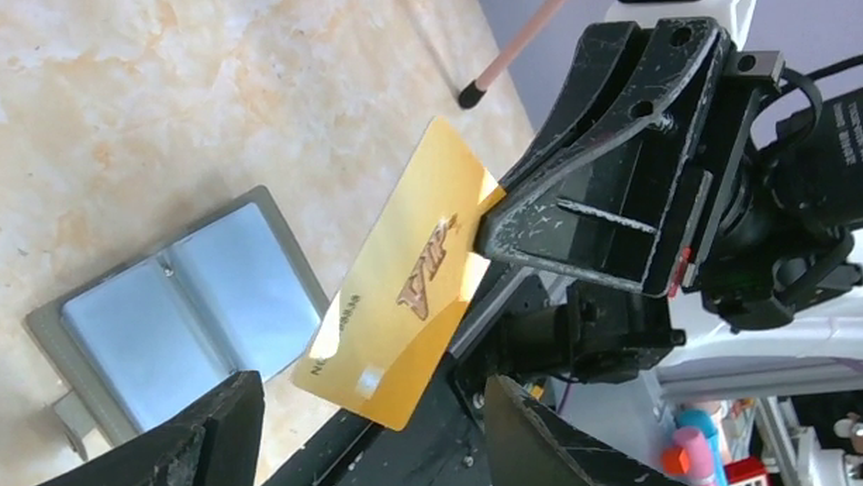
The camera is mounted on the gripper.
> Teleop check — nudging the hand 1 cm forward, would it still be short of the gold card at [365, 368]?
Yes
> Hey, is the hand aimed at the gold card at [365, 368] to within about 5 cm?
Yes
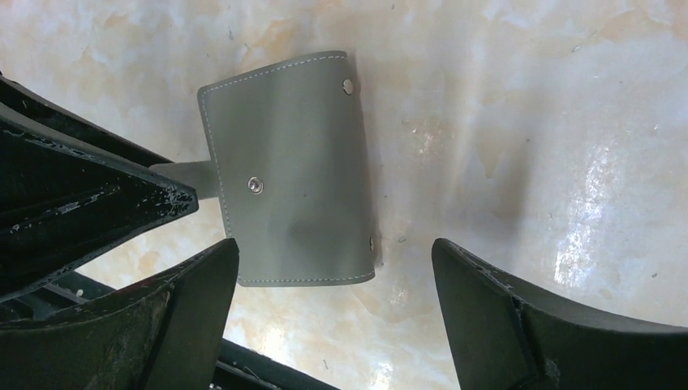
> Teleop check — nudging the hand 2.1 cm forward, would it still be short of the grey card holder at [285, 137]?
Yes
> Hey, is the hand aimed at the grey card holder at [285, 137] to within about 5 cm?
Yes
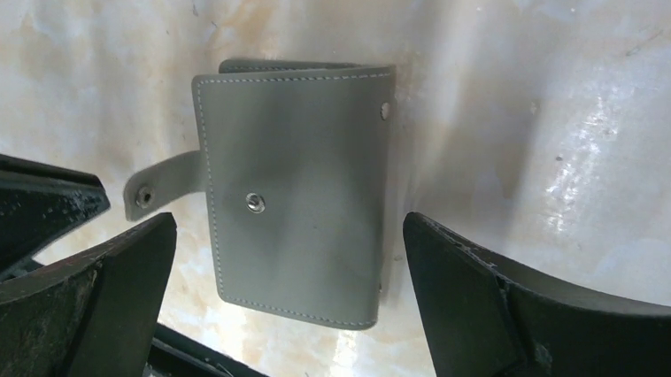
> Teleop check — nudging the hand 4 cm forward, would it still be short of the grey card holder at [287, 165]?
No
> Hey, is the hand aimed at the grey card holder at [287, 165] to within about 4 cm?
Yes
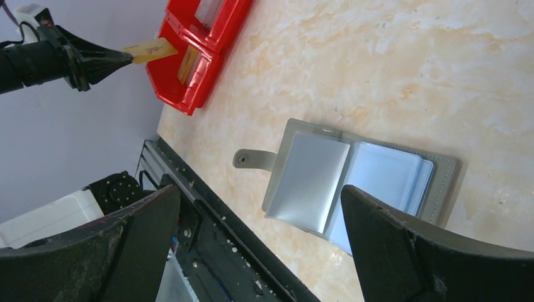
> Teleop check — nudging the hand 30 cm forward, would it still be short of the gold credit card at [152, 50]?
Yes
